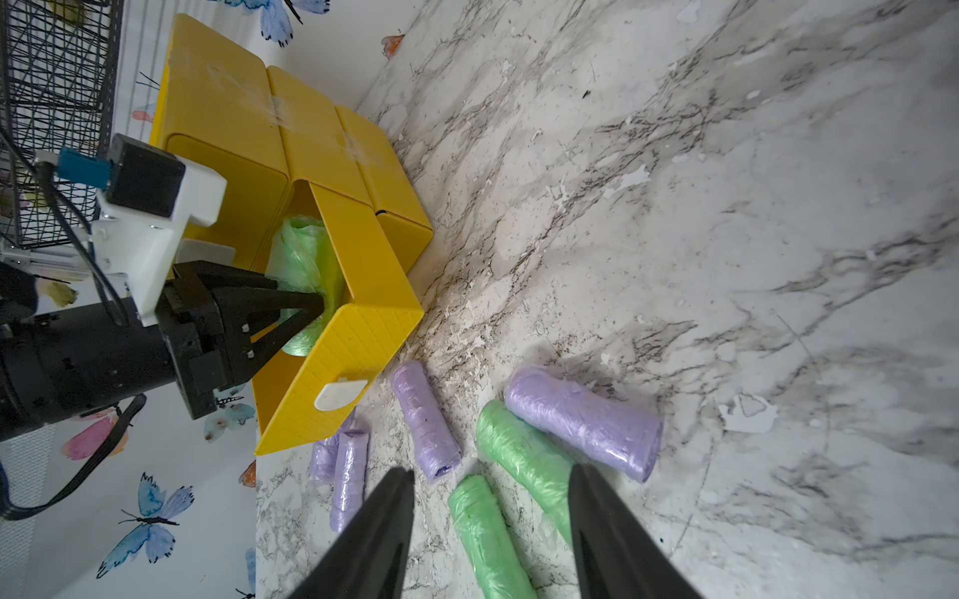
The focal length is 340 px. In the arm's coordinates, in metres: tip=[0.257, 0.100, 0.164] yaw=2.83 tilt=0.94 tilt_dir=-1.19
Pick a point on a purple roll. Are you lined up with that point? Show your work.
Purple roll: at (614, 431)
Going straight down, the gripper lands at: (635, 431)
Gap right in the image ≈ -0.011 m
Gap up in the image ≈ -0.001 m
Image right, in the arm's axes = (cos(yaw), sin(yaw)) = (cos(2.83), sin(2.83)) = (-0.952, 0.307)
Image up, in the arm's axes = (-sin(yaw), cos(yaw)) = (-0.307, -0.952)
Move = gap right · image right + gap up · image up = -0.011 · (-0.952, 0.307) + (-0.001) · (-0.307, -0.952) = (0.011, -0.002) m
Goal = tip + move = (0.257, 0.100) + (0.011, -0.002) = (0.268, 0.098) m
Length of the move = √(0.011² + (-0.002)²) = 0.011 m
Lined up (within 0.02 m)? 0.011 < 0.02, so yes
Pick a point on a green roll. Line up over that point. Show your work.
Green roll: at (477, 518)
Going straight down, the gripper lands at: (635, 431)
Gap right in the image ≈ -0.126 m
Gap up in the image ≈ -0.074 m
Image right, in the arm's axes = (cos(yaw), sin(yaw)) = (cos(2.83), sin(2.83)) = (-0.952, 0.307)
Image up, in the arm's axes = (-sin(yaw), cos(yaw)) = (-0.307, -0.952)
Move = gap right · image right + gap up · image up = -0.126 · (-0.952, 0.307) + (-0.074) · (-0.307, -0.952) = (0.143, 0.032) m
Goal = tip + move = (0.257, 0.100) + (0.143, 0.032) = (0.400, 0.132) m
Length of the move = √(0.143² + 0.032²) = 0.147 m
Lined up before moving (within 0.02 m)? 0.147 ≥ 0.02, so no
